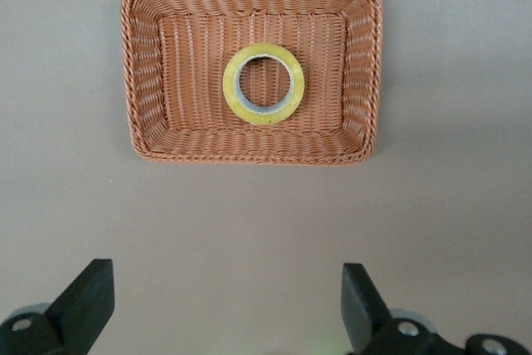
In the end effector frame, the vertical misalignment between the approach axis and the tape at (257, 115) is 5.9 centimetres up.
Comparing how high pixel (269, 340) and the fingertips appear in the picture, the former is lower.
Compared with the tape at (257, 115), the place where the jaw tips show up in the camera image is lower.
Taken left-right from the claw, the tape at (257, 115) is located 1.6 centimetres to the right.
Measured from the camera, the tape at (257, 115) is 54.8 centimetres away.
